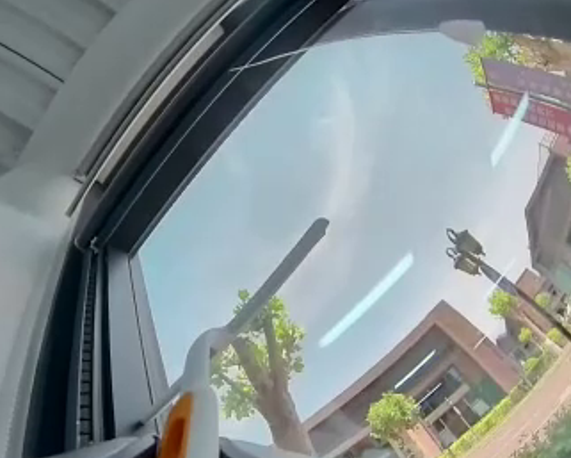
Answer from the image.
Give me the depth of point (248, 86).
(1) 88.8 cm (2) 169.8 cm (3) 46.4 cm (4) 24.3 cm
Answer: 3
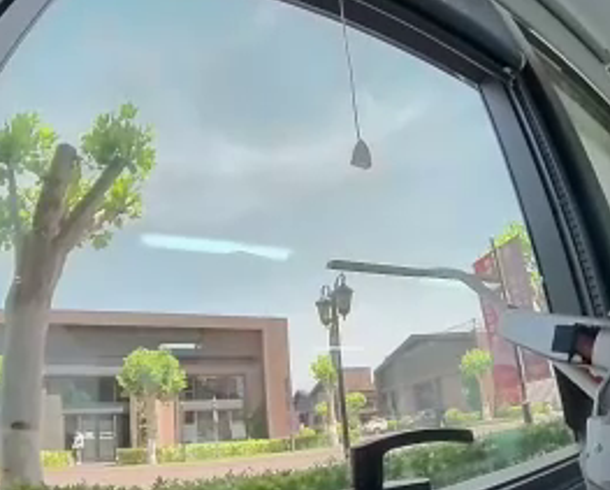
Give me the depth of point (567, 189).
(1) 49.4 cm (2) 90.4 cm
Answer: 1
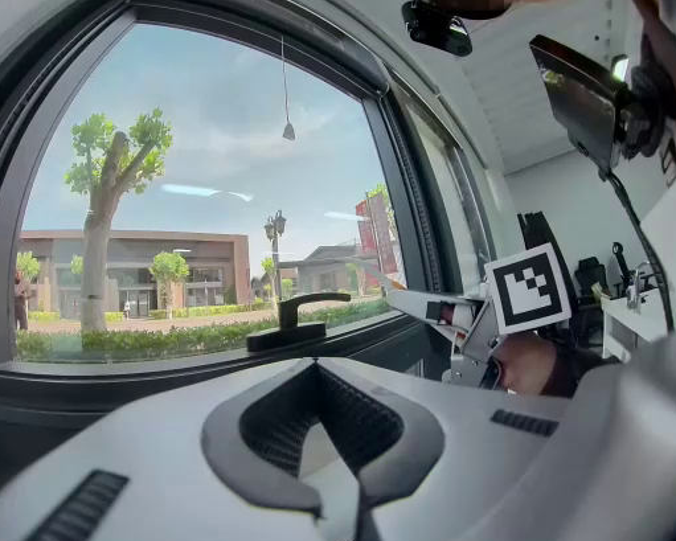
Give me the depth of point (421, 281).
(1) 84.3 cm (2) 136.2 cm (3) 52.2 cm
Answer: 3
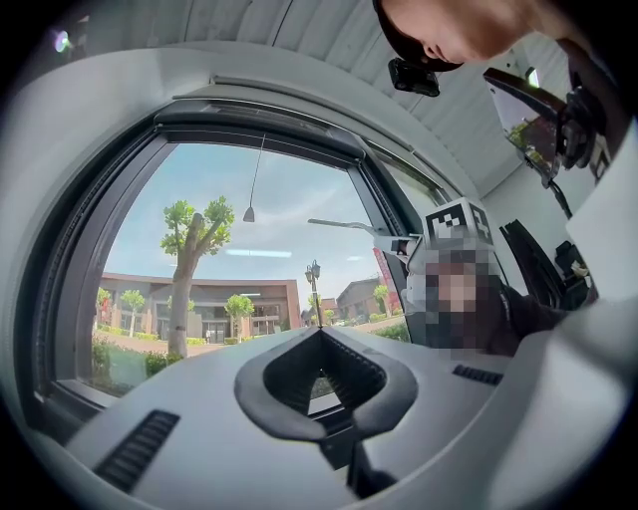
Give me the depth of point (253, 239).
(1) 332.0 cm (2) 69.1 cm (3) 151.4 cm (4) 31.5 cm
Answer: 4
